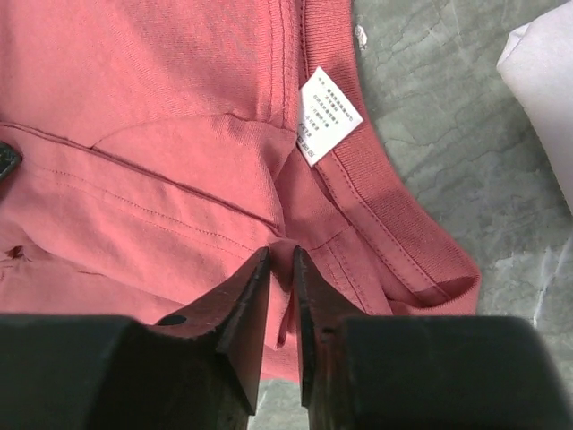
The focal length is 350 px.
**Question:** In this image, is the white neck label at (329, 116) over 0.3m away from the camera?
**Answer:** nope

**Question:** Along the viewing direction, how far away is pixel (116, 179)? Tell me briefly.
**Answer:** It's roughly 0.177m from the lens.

**Question:** which one closer to camera, pixel (99, 232) or pixel (235, 365)? Tell me briefly.
**Answer:** pixel (235, 365)

**Question:** So how far away from us is pixel (102, 67) in this picture? Tell me briefly.
**Answer:** It's 0.152m away.

